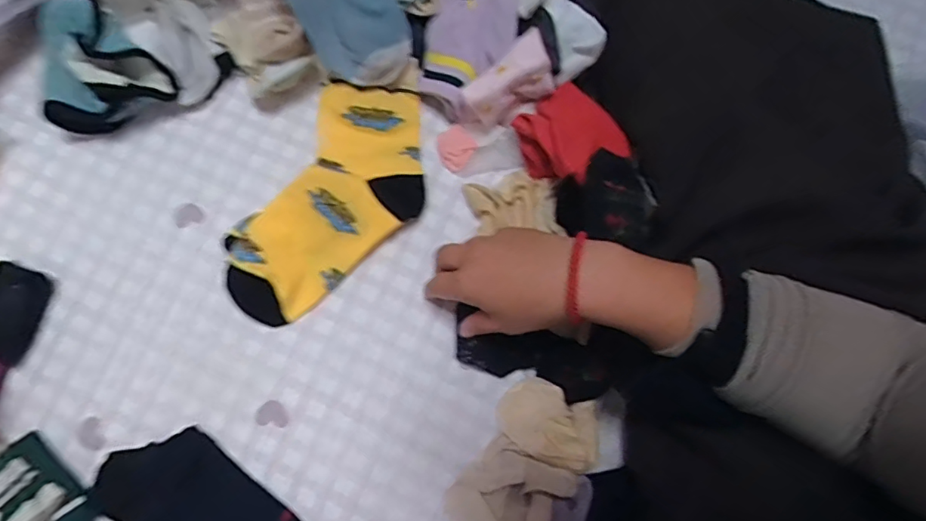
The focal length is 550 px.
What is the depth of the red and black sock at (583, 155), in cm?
46.0
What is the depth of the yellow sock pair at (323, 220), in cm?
45.9
